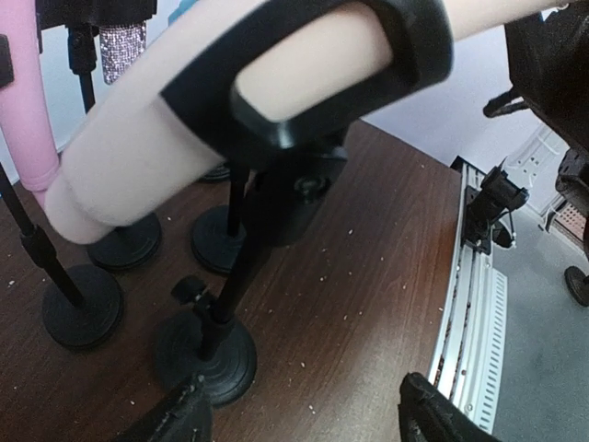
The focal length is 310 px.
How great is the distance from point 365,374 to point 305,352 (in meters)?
0.079

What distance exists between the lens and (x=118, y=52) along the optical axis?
0.174 meters

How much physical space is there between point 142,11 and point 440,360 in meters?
0.493

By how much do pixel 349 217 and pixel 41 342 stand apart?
474 mm

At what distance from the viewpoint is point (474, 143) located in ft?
2.263

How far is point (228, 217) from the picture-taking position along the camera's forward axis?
37.8cm

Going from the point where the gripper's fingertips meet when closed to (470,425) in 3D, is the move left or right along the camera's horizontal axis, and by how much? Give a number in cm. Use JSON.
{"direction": "right", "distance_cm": 4.0}

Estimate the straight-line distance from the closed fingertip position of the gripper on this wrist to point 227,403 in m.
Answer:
0.237

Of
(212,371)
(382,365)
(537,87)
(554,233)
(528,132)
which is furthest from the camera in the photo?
(554,233)

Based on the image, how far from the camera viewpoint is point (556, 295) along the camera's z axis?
1.664 ft

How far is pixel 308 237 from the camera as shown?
0.452 metres

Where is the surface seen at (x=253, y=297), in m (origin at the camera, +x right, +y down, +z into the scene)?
(-0.060, 0.083, 0.371)

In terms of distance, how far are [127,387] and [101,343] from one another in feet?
0.188

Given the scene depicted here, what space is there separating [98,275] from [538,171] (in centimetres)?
66.6

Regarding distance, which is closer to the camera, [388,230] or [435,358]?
[435,358]

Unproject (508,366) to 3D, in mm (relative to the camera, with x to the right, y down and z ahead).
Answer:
(321, 213, 378)

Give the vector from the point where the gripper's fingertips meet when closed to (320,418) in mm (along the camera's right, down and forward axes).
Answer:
(19, 152, 203)

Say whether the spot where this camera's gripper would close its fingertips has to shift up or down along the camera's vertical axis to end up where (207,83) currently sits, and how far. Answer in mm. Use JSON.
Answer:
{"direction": "up", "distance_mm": 76}

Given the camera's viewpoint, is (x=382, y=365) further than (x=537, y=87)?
Yes

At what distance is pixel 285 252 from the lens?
425mm

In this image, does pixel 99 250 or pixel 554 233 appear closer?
pixel 99 250

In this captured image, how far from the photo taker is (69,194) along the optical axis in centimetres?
6.4

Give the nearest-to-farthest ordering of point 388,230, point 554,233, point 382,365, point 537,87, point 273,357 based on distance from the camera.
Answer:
1. point 537,87
2. point 273,357
3. point 382,365
4. point 388,230
5. point 554,233

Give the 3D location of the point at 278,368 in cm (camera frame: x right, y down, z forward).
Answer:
(-2.7, 15.4, 32.3)

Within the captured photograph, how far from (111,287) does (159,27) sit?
1.846ft

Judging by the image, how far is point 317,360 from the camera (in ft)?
1.115

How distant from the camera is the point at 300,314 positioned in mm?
372
